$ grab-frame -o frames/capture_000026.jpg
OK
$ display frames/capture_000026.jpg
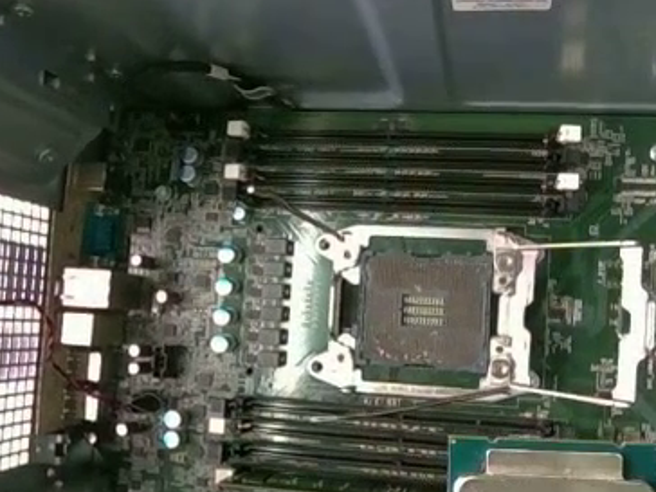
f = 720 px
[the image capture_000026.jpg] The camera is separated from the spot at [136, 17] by 0.232m.
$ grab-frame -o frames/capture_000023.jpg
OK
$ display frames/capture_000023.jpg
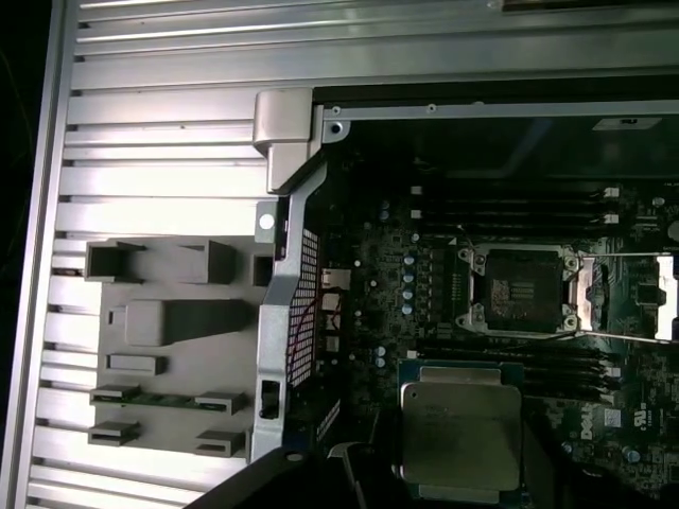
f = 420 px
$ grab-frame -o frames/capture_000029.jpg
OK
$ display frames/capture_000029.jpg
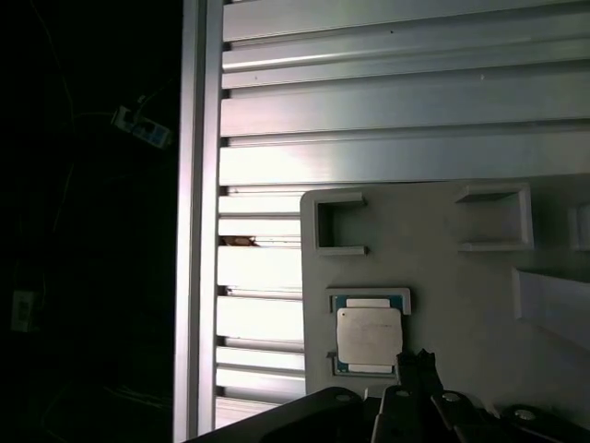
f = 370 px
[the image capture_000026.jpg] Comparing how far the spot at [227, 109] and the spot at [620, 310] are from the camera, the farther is the spot at [227, 109].
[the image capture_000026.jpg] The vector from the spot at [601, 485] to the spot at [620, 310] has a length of 0.145m.
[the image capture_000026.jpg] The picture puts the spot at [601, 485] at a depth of 0.142m.
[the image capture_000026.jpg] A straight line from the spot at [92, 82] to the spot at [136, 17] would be 0.060m long.
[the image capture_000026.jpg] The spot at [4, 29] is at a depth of 0.230m.
